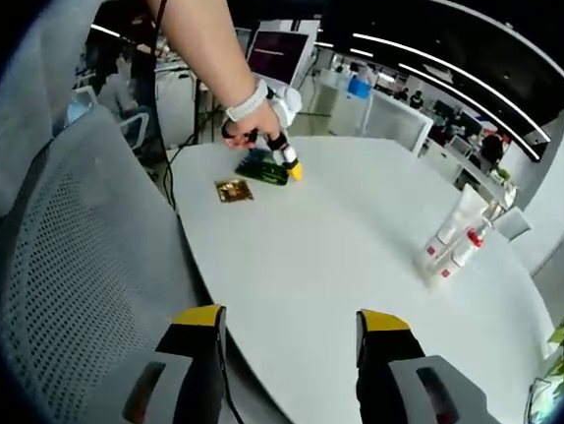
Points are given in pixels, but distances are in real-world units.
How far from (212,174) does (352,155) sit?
0.466 meters

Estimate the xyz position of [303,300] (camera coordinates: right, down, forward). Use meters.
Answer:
(0.027, 0.117, 0.257)

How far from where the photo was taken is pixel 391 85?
14.695 ft

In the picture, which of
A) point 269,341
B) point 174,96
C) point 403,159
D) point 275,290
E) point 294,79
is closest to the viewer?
point 269,341

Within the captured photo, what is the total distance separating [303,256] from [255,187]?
0.582ft

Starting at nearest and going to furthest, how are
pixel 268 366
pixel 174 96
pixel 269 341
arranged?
1. pixel 268 366
2. pixel 269 341
3. pixel 174 96

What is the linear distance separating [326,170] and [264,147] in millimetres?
182

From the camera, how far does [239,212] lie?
35.4cm

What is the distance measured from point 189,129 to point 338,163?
1.507m

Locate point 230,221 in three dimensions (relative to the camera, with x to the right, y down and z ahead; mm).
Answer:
(-84, 16, 333)

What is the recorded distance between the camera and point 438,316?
258 millimetres

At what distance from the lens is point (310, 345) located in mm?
210

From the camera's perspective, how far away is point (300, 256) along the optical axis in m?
0.311

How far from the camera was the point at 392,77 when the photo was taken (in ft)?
14.267

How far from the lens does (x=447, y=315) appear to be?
0.260 metres

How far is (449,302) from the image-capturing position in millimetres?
282

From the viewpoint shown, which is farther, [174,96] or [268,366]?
[174,96]

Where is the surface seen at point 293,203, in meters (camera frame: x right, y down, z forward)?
(0.022, -0.017, 0.403)

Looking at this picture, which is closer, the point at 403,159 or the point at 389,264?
the point at 389,264

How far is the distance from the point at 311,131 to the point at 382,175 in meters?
2.511

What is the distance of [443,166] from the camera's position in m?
1.739

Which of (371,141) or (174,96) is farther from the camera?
(174,96)

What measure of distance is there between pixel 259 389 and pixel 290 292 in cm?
13.4
